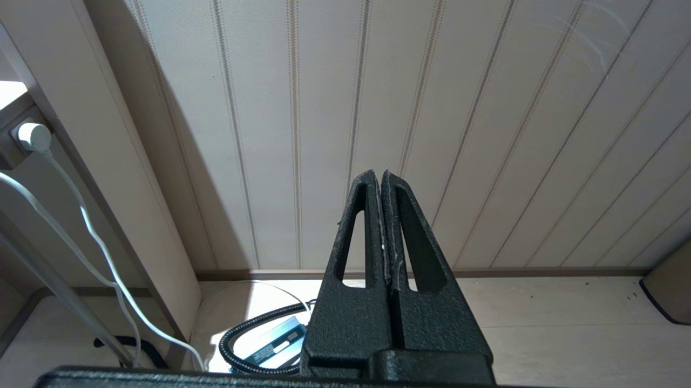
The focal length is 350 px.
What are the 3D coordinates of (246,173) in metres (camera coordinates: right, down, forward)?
(-0.262, -0.056, 0.901)

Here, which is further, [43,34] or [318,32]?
[318,32]

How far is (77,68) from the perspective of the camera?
550 millimetres

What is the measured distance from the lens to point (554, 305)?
1208 millimetres

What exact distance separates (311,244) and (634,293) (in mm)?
1187

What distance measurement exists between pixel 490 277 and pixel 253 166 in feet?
3.04

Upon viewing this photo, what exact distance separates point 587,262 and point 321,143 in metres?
1.07

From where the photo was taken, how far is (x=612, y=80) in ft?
2.37

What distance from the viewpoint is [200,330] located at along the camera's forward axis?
3.550 feet

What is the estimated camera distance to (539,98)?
75.6cm

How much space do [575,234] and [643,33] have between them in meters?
0.66

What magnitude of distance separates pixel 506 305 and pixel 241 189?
37.78 inches

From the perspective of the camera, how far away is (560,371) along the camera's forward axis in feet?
3.50

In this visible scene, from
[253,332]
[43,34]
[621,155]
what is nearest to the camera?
[43,34]

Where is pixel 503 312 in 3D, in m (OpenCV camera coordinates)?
(0.531, 0.400, 1.179)

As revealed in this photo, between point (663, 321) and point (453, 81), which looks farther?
point (663, 321)

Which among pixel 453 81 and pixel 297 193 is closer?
pixel 453 81

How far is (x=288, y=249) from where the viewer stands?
45.14 inches

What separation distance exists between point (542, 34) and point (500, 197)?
460 millimetres

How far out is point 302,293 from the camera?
118.6cm

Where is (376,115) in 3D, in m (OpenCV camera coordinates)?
(0.064, -0.182, 0.788)

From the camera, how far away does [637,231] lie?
110.5 centimetres

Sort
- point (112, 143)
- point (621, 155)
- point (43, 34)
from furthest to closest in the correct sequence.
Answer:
point (621, 155) > point (112, 143) > point (43, 34)
